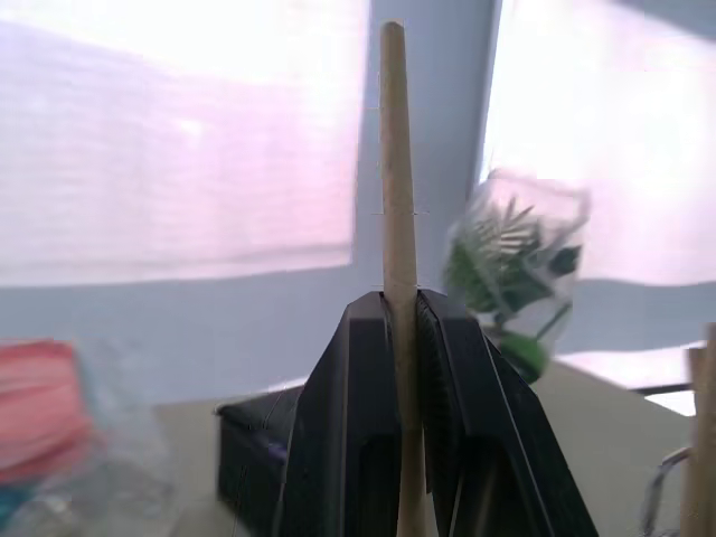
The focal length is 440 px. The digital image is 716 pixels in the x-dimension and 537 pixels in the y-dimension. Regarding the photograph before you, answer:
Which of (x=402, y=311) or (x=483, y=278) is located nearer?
(x=402, y=311)

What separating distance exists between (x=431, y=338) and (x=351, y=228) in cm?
71.5

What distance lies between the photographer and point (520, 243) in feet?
1.874

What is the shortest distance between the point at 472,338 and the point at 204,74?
685 millimetres

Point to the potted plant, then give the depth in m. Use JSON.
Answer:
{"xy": [517, 274], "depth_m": 0.593}

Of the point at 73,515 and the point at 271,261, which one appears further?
the point at 271,261

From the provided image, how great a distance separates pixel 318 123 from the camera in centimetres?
72.8

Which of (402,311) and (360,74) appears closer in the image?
(402,311)

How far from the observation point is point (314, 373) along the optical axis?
70 mm

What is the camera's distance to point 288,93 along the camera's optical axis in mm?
701

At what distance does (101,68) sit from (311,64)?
0.302m

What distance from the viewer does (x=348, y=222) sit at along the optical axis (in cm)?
78.1

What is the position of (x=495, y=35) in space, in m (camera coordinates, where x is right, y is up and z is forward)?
(0.271, 0.465, 0.868)

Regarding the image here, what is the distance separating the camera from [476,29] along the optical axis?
850 mm

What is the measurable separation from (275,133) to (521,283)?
440 millimetres

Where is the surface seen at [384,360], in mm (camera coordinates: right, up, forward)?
(4, -14, 67)

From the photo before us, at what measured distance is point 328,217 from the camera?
0.766 meters

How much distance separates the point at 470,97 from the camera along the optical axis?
2.864ft
